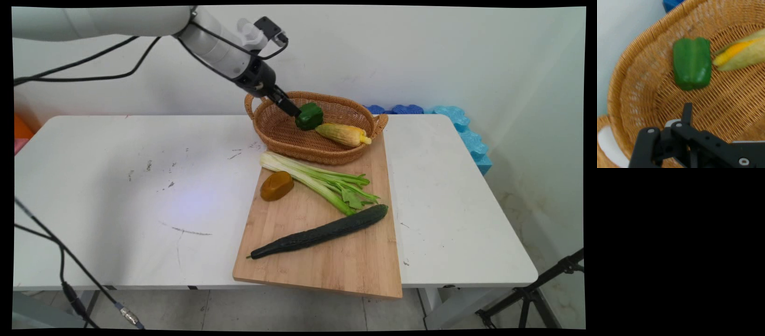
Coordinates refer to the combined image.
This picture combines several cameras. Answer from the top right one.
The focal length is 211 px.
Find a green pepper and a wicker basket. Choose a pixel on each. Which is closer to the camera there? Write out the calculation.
Green pepper: at (692, 63), depth: about 31.4 cm
Wicker basket: at (634, 84), depth: about 34.5 cm
Depths: 31.4 < 34.5
Closer to the camera: green pepper
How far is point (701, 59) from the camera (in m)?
0.316
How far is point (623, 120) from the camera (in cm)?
31.7
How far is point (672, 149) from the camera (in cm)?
13.3
